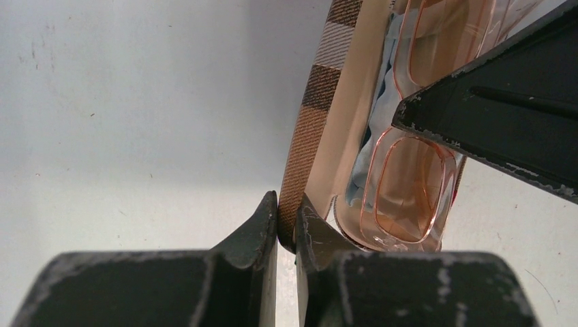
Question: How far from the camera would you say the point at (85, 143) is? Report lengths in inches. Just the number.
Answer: 7.9

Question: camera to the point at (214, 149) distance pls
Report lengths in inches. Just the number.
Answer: 7.6

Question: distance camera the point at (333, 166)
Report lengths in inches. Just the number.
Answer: 6.4

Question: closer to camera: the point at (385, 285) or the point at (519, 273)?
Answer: point at (385, 285)

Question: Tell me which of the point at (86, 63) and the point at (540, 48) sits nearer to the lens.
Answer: point at (540, 48)

